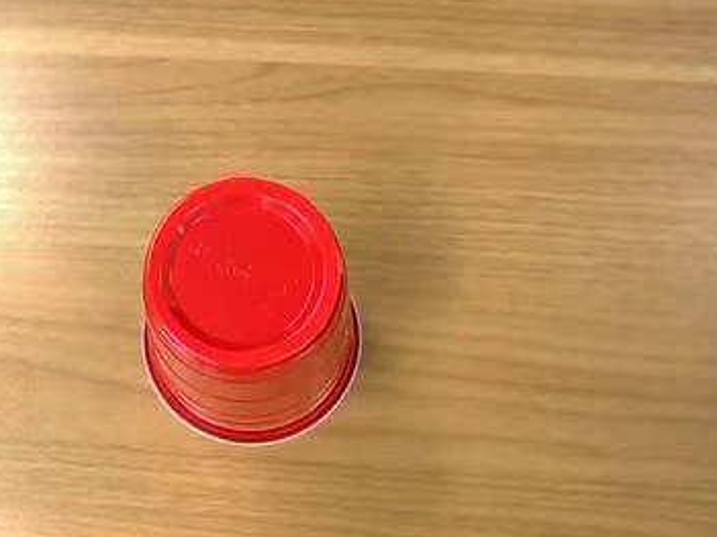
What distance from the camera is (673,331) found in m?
0.379

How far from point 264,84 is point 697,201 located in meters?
0.209

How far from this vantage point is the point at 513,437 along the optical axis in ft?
1.173

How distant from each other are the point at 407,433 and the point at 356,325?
0.053m

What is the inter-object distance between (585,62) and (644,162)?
0.056 meters

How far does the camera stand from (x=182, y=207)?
25.0 centimetres

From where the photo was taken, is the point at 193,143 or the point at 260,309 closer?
the point at 260,309

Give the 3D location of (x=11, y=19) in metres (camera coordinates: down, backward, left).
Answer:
(-0.124, -0.385, 0.172)

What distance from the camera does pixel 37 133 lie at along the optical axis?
37.1 cm

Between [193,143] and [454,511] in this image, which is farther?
[193,143]

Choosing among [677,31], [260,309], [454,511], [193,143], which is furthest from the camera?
[677,31]

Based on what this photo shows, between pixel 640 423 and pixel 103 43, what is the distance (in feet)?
1.009

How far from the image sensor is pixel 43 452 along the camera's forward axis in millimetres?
331

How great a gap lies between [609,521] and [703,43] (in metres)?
0.234

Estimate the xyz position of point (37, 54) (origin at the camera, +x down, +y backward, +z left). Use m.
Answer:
(-0.106, -0.382, 0.157)

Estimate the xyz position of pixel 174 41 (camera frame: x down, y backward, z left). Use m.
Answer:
(-0.111, -0.391, 0.090)

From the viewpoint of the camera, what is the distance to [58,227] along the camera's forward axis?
359mm

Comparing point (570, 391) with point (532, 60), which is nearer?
point (570, 391)

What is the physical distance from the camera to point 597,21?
1.370 ft

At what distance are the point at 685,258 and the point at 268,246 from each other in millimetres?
224

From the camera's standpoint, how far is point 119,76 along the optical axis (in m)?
0.383

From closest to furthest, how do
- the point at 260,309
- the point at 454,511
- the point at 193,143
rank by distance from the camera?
the point at 260,309 < the point at 454,511 < the point at 193,143

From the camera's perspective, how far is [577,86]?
0.407 m
